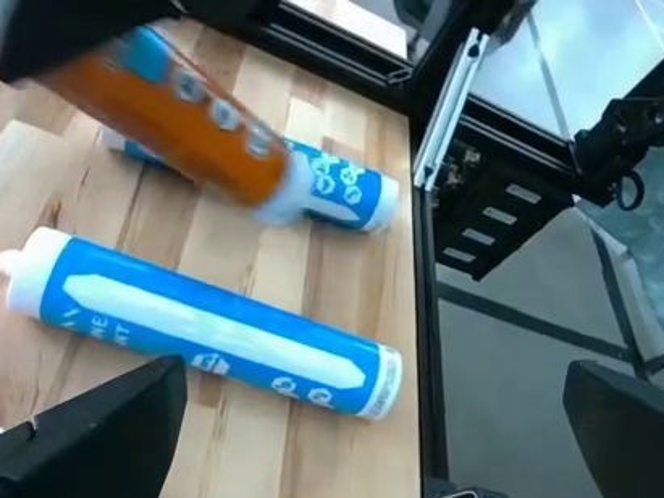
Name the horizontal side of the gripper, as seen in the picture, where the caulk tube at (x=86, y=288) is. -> Left
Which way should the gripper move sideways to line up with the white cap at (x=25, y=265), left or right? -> Left
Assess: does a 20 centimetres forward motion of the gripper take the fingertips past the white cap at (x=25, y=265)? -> Yes
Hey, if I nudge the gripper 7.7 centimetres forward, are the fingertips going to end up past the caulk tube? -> No
